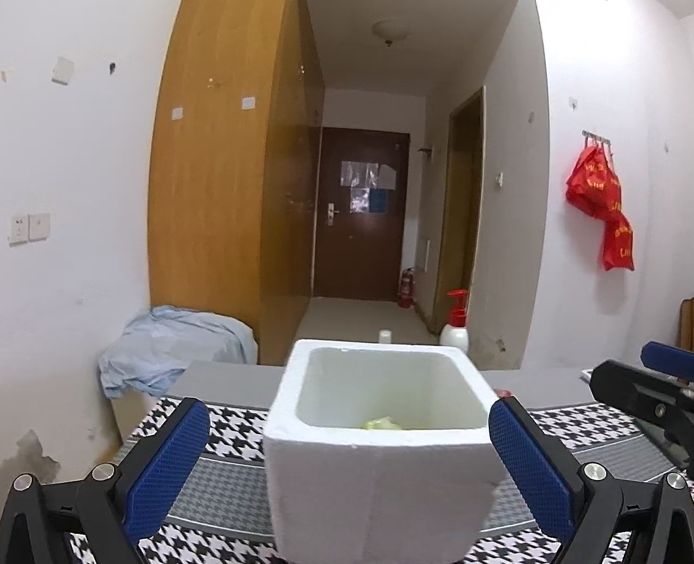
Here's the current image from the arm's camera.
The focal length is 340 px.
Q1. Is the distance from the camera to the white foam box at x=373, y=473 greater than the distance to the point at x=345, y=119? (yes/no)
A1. no

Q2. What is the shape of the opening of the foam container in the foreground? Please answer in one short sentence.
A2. The opening is roughly rectangular with rounded corners.

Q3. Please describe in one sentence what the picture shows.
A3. The picture shows an open white foam box on a table covered with a black-and-white patterned cloth, seen between gripper fingers with blue pads, with a wooden cabinet and a brown door in the background.

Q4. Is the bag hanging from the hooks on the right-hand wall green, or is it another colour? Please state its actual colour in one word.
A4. Red

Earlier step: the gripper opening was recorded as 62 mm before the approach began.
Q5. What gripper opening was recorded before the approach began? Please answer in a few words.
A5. 62 mm

